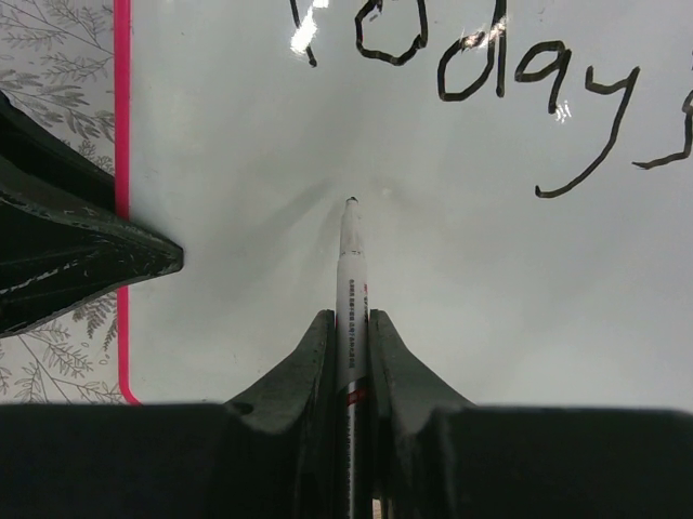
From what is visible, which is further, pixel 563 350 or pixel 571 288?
pixel 563 350

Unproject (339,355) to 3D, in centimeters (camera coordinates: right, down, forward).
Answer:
(-0.2, 2.5, 12.1)

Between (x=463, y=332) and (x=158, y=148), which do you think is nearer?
(x=158, y=148)

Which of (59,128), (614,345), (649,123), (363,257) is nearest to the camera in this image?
(363,257)

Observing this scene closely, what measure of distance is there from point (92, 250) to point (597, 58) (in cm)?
20.4

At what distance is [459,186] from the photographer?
7.69 inches

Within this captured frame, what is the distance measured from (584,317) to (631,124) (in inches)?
3.85

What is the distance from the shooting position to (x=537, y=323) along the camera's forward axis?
0.771 feet

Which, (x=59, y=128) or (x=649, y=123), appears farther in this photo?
(x=59, y=128)

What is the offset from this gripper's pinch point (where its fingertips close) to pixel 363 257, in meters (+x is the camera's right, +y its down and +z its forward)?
(0.004, -0.021, 0.006)

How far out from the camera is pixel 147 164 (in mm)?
198

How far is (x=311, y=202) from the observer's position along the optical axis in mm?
204

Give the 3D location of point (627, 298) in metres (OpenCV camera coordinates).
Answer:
(0.137, 0.019, 0.223)

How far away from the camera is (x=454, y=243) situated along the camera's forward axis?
8.32 inches

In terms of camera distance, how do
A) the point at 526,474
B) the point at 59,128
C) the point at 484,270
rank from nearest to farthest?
the point at 526,474 < the point at 484,270 < the point at 59,128

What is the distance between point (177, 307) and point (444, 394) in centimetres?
19.2

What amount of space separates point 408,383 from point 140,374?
0.233 metres

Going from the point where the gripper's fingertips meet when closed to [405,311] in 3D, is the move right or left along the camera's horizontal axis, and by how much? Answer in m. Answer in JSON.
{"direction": "right", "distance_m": 0.028}

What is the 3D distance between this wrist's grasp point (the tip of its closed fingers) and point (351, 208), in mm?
46

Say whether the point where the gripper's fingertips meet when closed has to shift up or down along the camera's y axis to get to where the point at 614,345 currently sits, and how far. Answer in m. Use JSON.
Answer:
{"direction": "down", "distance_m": 0.025}

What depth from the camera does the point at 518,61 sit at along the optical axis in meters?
0.167

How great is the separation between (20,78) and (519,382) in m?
0.391

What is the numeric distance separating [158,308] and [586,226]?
0.692 feet

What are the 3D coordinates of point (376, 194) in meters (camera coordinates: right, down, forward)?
(0.013, -0.028, 0.200)

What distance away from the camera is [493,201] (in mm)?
198

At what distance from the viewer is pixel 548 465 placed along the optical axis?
3.1 cm

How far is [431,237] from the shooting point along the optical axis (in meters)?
0.210
